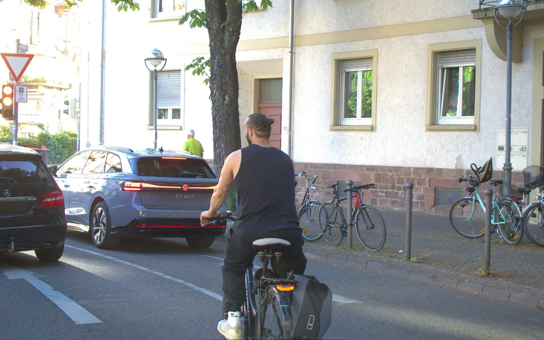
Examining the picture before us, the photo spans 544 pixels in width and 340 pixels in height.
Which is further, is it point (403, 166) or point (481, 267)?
point (403, 166)

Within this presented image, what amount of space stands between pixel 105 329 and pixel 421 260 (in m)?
6.01

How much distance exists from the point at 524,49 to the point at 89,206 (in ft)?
28.2

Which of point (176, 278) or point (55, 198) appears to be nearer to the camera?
point (176, 278)

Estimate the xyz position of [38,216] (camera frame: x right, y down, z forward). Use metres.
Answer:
(-2.86, 0.62, 12.03)

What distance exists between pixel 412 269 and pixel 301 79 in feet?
38.5

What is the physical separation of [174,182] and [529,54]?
787 cm

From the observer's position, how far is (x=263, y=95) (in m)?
25.5

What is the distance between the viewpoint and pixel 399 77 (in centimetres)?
2115

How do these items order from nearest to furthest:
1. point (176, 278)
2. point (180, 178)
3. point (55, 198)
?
point (176, 278)
point (55, 198)
point (180, 178)

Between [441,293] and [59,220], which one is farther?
[59,220]

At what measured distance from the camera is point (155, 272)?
38.9ft

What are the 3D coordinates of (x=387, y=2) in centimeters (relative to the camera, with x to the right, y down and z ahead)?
(259, -362, 2150)

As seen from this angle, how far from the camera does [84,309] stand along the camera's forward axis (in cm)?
913

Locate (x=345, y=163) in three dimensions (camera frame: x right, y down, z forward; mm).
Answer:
(1753, -65, 22483)

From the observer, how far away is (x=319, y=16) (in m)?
23.2

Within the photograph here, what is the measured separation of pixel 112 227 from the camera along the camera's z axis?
552 inches

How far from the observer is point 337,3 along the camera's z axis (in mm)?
22713

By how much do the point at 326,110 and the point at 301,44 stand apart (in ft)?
5.94

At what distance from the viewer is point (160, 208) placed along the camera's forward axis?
13804 mm

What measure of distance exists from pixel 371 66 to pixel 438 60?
7.32 feet

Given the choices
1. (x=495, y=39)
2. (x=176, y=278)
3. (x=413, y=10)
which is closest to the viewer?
(x=176, y=278)

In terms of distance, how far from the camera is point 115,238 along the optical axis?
1411cm
